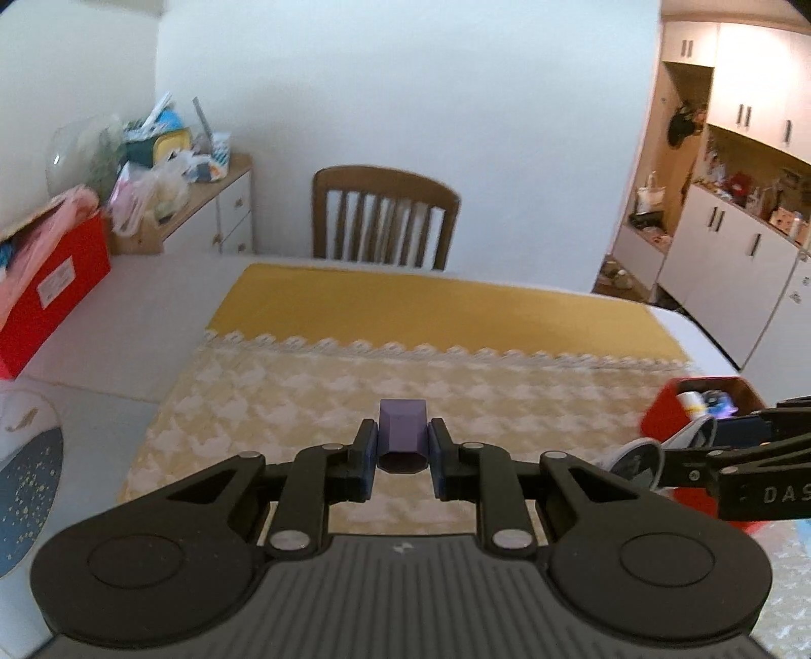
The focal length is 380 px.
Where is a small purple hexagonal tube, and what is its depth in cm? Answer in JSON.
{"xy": [404, 419], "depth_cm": 14.6}
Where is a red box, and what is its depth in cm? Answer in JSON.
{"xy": [80, 257], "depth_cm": 38.7}
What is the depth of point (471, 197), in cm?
114.3
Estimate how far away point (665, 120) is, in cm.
210.4
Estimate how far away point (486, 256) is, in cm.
127.1
